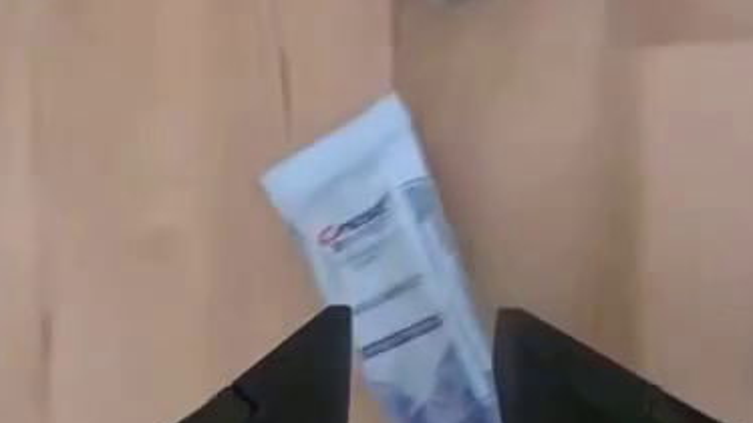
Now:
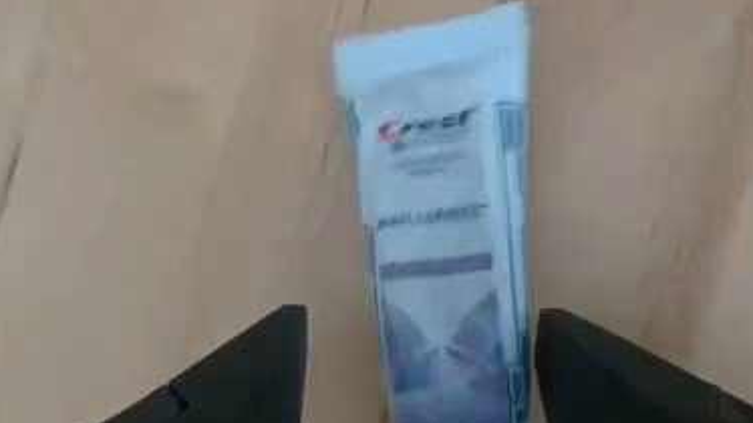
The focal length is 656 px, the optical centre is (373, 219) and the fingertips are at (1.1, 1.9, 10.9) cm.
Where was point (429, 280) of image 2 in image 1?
[399, 349]
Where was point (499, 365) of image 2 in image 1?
[474, 402]
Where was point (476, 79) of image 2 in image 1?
[381, 169]
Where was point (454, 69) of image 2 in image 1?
[361, 167]
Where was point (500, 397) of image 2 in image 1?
out of view
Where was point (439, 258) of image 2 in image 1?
[401, 329]
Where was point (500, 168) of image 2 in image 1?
[422, 237]
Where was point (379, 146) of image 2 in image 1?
[324, 250]
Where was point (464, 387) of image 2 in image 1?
out of view
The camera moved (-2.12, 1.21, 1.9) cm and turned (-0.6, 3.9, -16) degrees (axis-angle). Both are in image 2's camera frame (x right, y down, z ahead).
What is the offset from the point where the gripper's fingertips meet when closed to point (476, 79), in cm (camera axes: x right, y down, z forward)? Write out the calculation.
Match in image 1: (381, 169)
Lens distortion: small
With the camera's turn undone = (381, 169) rotated by (0.6, -3.9, 16) degrees = (351, 160)
Parallax in x = 351 − 476 = -125 px
Pixels from centre = 351 − 373 = -22 px
Depth = (focal length × move right − pixels from centre × move ahead) ÷ parallax = (656 × (-2.12) − (-22) × 1.9) ÷ (-125) = (-1390.72 − (-41.8)) ÷ (-125) = -1348.92 ÷ (-125) = 10.8 cm
Right of the camera = (x − centre x) × depth ÷ focal length = (476 − 373) × 10.8 ÷ 656 = 1.7 cm
Down from the camera = (y − centre y) × depth ÷ focal length = (79 − 219) × 10.8 ÷ 656 = -2.3 cm
Offset = (right, down, depth) − fingertips = (1.7, -2.3, 10.8) − (1.1, 1.9, 10.9) = (0.6, -4.2, -0.1) cm
Would the fingertips close on that exact spot? no
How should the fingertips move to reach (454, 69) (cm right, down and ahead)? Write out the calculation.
Match in image 1: (361, 167)
Lens distortion: small
With the camera's turn undone = (361, 167) rotated by (0.6, -3.9, 16) degrees = (333, 153)
Parallax in x = 333 − 454 = -121 px
Pixels from centre = 333 − 373 = -40 px
Depth = (focal length × move right − pixels from centre × move ahead) ÷ parallax = (656 × (-2.12) − (-40) × 1.9) ÷ (-121) = (-1390.72 − (-76)) ÷ (-121) = -1314.72 ÷ (-121) = 10.9 cm
Right of the camera = (x − centre x) × depth ÷ focal length = (454 − 373) × 10.9 ÷ 656 = 1.3 cm
Down from the camera = (y − centre y) × depth ÷ focal length = (69 − 219) × 10.9 ÷ 656 = -2.5 cm
Offset = (right, down, depth) − fingertips = (1.3, -2.5, 10.9) − (1.1, 1.9, 10.9) = (0.2, -4.4, 0.0) cm
Would the fingertips close on that exact spot? no
